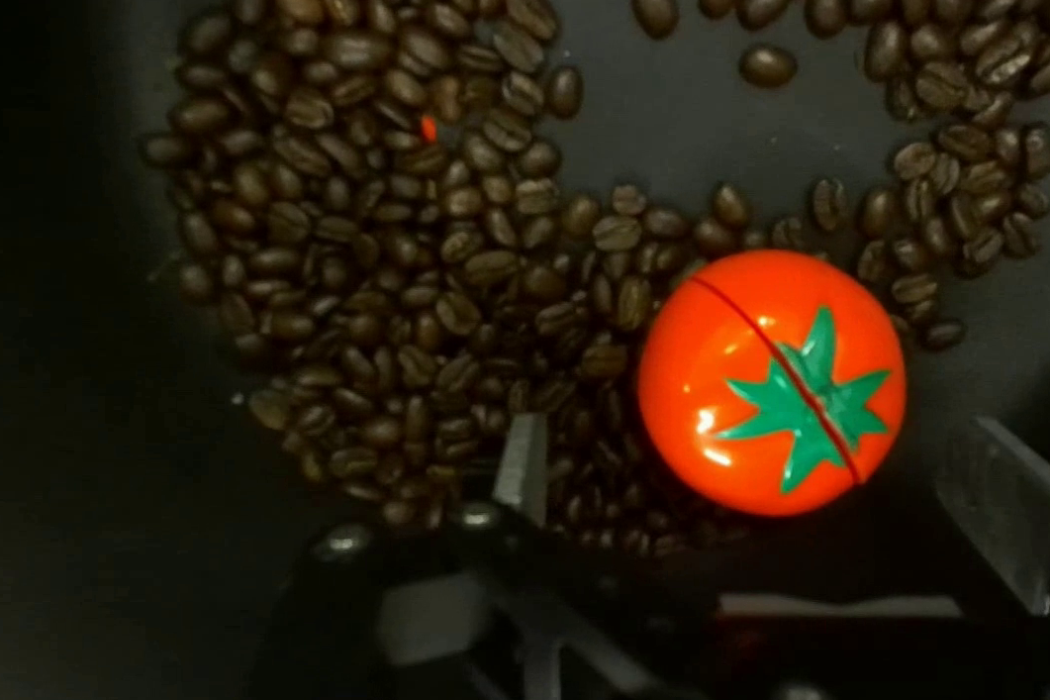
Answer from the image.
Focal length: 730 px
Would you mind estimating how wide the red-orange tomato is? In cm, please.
5.9cm.
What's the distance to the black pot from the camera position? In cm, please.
15.9cm.
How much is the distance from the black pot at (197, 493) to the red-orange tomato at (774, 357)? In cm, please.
12.8cm.
